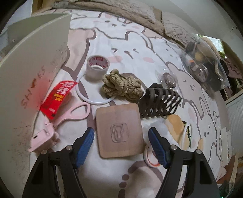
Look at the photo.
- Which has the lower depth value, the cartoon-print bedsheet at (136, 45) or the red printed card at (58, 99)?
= red printed card
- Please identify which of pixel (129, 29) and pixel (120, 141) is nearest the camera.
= pixel (120, 141)
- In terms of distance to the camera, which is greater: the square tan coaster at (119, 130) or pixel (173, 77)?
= pixel (173, 77)
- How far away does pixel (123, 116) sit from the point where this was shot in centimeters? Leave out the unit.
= 13.0
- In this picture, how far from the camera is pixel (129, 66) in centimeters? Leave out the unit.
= 22.5
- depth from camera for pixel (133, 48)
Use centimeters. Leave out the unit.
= 27.5
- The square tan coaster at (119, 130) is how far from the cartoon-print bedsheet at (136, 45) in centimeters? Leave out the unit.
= 30.9
